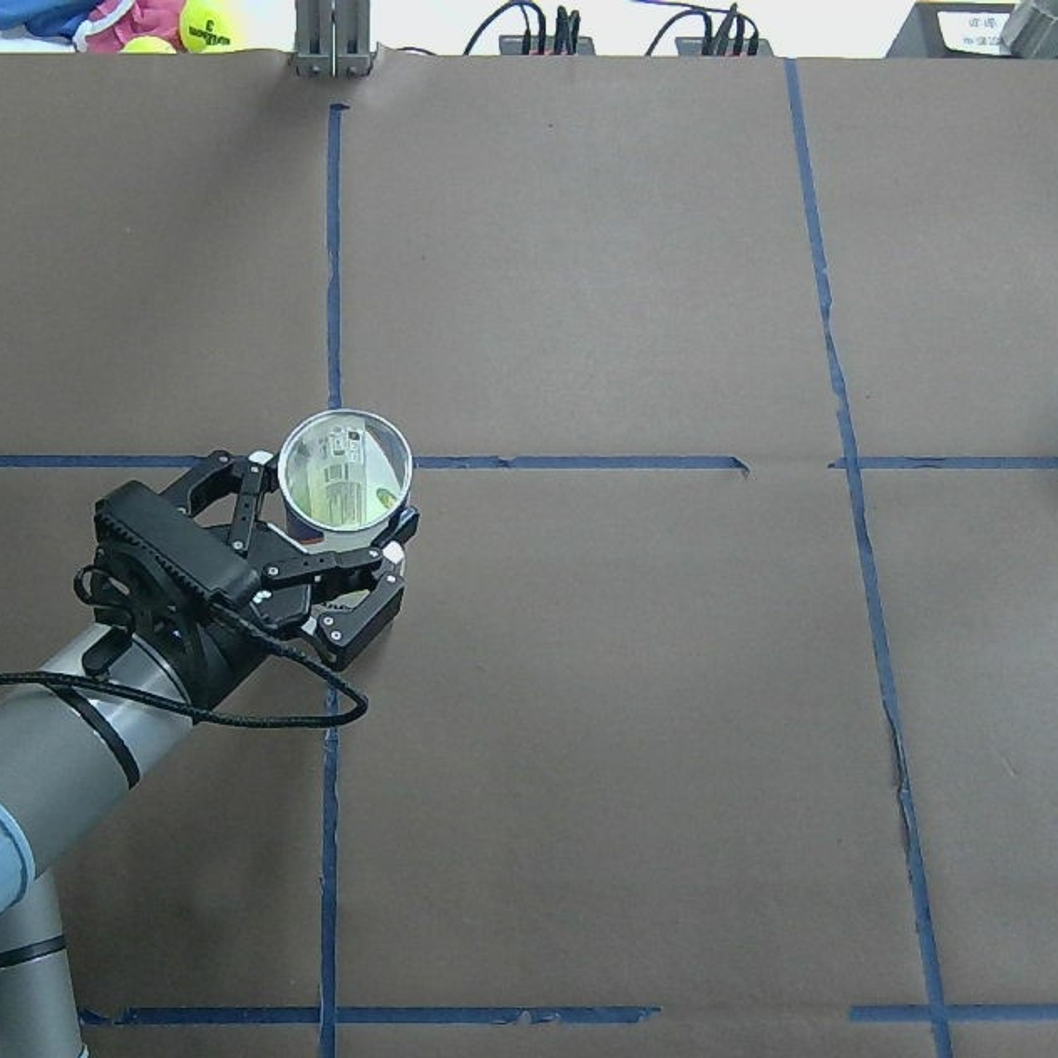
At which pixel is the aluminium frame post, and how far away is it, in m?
(332, 41), 0.993 m
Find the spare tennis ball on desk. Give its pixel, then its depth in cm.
(203, 25), 112.0 cm
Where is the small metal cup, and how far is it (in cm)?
(1030, 34), 107.8 cm
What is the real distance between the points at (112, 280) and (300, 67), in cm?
26.3
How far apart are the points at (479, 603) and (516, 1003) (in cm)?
27.7
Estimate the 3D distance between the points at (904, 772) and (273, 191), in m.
0.671
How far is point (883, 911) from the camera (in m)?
0.785
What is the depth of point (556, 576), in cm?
86.3
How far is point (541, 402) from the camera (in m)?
0.917
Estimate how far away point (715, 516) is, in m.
0.886
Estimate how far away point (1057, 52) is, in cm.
105.5
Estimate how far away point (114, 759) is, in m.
0.559
